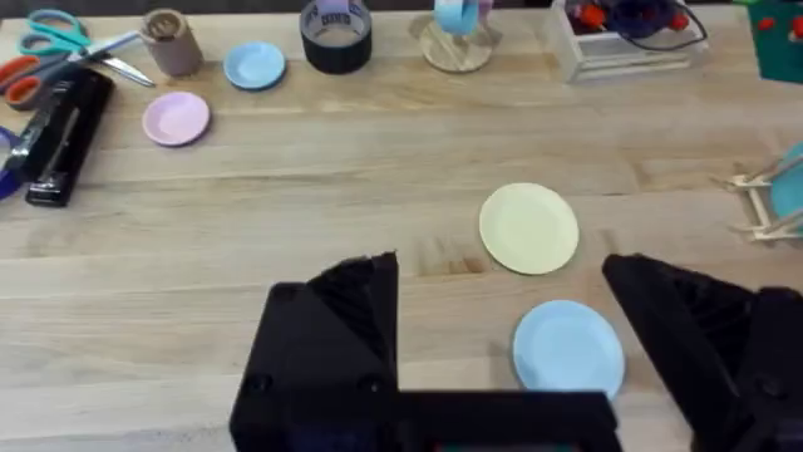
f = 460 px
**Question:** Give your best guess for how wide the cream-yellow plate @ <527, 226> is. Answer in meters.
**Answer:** 0.12 meters.

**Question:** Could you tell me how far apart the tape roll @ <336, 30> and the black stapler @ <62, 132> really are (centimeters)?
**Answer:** 36 centimeters.

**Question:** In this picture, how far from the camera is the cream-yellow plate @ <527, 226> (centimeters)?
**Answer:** 53 centimeters.

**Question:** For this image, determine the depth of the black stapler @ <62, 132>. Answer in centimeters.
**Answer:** 52 centimeters.

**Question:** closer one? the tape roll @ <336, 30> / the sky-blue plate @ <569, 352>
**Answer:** The sky-blue plate.

